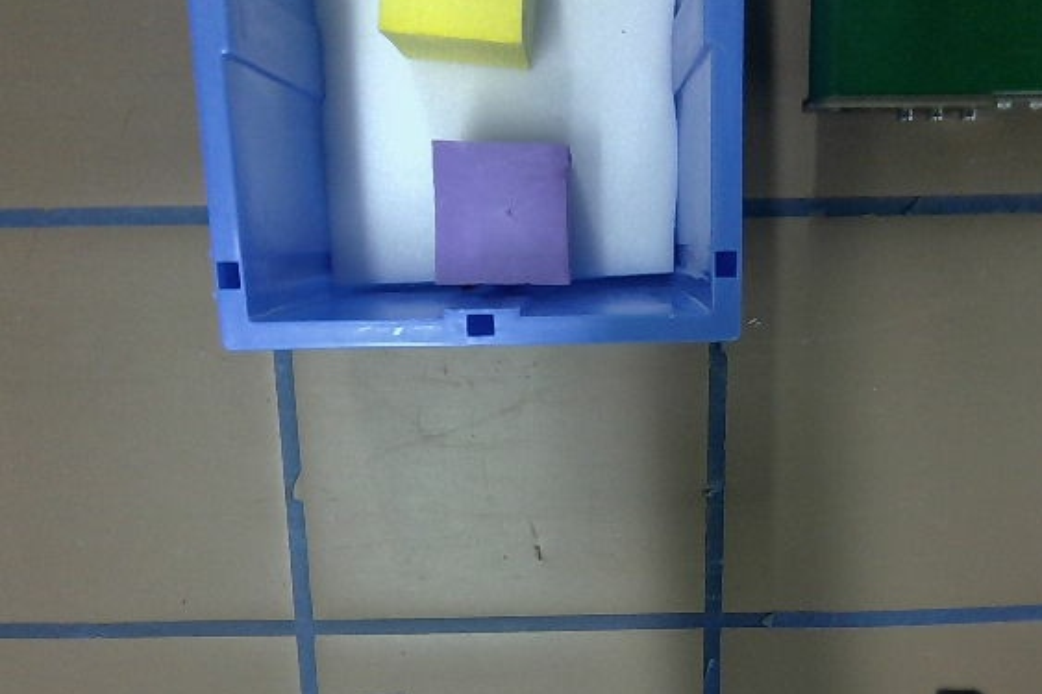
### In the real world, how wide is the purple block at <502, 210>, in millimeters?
The purple block at <502, 210>: about 60 mm.

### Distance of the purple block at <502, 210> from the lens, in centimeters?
39 cm or so.

